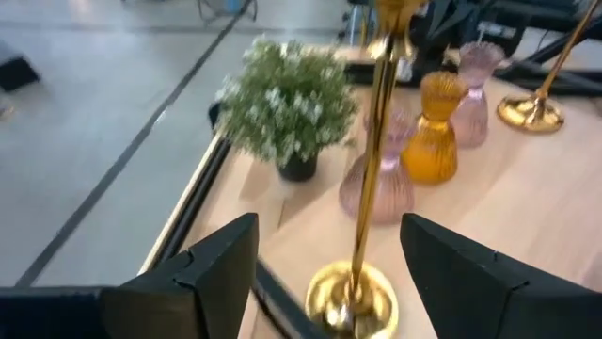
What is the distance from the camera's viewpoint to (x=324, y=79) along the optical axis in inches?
14.29

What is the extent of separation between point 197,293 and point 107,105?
104.07 inches

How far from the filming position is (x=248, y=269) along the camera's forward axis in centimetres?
9.1

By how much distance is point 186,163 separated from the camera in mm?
1805

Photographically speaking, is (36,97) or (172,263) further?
(36,97)

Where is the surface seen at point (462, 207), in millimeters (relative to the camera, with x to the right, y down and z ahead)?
(143, 32, 273)

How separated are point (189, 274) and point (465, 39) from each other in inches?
19.96

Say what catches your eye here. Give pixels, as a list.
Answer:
- stem (375, 160)

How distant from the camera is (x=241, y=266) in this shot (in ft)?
0.28

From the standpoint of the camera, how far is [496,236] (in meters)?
0.25

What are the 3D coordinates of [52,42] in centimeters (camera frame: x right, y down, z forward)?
(-245.3, -126.5, 294.1)

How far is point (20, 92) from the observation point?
2.40 meters

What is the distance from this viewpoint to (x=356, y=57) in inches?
29.69

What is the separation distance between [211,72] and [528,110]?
2.45 meters

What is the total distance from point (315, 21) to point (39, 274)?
9.183ft

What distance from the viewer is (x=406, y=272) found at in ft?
0.78

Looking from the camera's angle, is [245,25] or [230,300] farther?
[245,25]

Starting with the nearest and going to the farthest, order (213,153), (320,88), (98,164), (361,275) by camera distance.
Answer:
(361,275) → (320,88) → (213,153) → (98,164)
